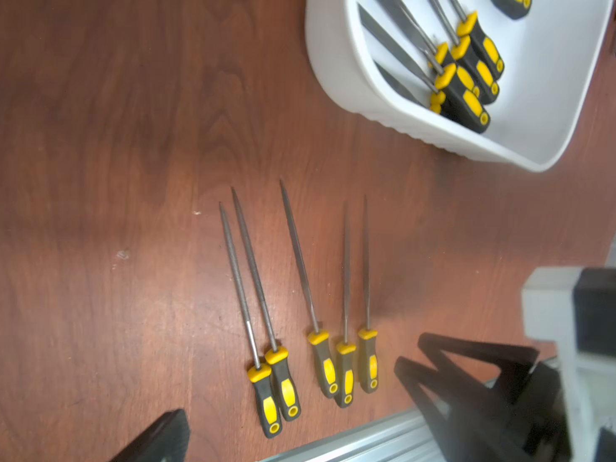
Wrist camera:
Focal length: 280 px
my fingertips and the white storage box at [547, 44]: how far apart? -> Approximately 347 millimetres.
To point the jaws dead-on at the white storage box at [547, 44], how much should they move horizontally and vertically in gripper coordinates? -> 205 millimetres to the right, 134 millimetres up.
